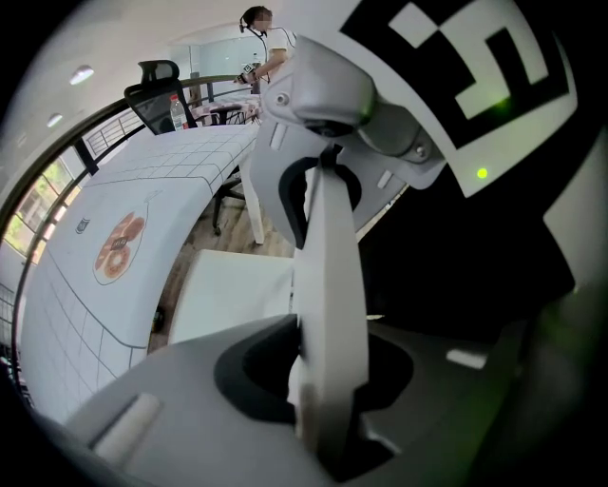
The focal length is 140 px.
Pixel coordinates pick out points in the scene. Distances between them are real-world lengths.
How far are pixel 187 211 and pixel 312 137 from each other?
0.249 m

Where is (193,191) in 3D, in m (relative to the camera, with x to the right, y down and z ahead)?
(-0.208, -0.096, 0.214)

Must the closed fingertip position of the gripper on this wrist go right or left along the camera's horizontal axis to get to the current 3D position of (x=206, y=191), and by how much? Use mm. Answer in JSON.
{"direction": "left", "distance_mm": 208}

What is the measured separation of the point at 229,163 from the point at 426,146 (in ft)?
1.278

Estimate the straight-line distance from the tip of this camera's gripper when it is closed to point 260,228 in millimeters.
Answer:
833

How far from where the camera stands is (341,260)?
83 mm

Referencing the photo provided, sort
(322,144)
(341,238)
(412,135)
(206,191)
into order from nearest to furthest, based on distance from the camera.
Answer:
(412,135), (322,144), (341,238), (206,191)

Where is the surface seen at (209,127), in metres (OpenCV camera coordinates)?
(-0.371, -0.443, 0.392)

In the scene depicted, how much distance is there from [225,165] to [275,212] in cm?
30.1

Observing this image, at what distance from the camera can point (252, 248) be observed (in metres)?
0.959

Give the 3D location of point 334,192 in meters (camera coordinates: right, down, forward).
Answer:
(0.021, -0.038, 0.102)

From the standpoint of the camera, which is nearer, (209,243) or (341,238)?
(341,238)

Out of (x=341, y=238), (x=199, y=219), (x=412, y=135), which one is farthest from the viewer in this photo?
(x=199, y=219)

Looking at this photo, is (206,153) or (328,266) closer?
(328,266)

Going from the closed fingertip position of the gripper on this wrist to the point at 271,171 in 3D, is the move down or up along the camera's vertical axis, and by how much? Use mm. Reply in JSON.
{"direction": "up", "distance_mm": 97}

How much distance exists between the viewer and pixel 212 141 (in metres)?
0.325

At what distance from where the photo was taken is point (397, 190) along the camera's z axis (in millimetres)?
80

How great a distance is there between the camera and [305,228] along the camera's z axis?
123 millimetres

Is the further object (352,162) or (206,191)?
(206,191)

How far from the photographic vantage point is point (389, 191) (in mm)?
83

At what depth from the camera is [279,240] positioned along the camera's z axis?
1023mm

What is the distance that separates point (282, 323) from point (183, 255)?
3.790 ft

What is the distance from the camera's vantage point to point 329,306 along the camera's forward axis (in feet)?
0.222

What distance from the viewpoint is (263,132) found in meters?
0.063

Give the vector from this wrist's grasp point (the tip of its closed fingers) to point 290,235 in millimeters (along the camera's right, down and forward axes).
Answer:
(-23, -61, 15)

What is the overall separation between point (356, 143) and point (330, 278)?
7.3 cm

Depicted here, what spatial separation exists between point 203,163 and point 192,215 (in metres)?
0.144
